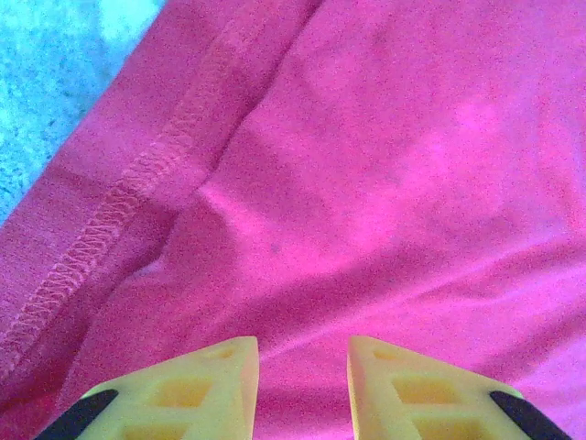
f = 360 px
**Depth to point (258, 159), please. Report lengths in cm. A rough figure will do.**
11 centimeters

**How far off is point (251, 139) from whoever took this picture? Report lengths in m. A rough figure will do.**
0.11 meters

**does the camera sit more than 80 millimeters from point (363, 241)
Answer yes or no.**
yes

